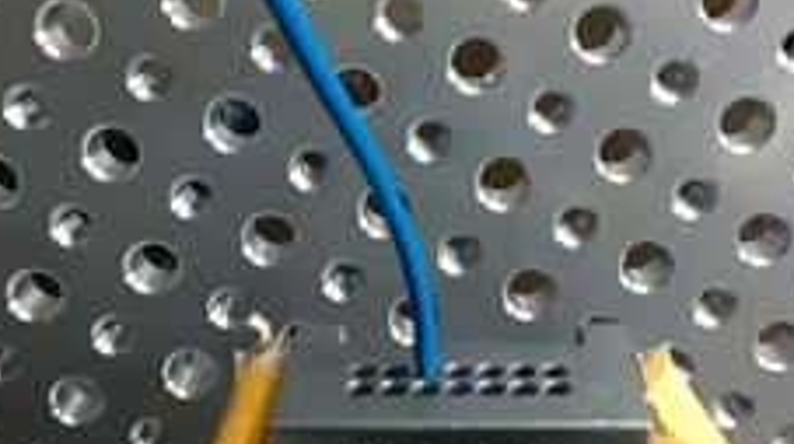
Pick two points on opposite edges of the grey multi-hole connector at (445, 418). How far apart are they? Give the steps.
Real size ≈ 4.1 cm
Edge pixels: (270, 423), (647, 413)
Apparent size = sqrt((647 - 270)^2 + (423 - 413)^2) = 377 px
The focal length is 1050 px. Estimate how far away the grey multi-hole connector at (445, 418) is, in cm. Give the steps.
Depth = focal length * real size / apparent size = 1050 * 4.1 / 377 = 11.4 cm
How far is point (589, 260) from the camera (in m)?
0.177
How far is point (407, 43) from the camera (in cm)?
16.5
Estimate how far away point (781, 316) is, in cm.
18.1
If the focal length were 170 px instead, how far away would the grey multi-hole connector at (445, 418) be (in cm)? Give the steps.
Depth = focal length * real size / apparent size = 170 * 4.1 / 377 = 1.8 cm
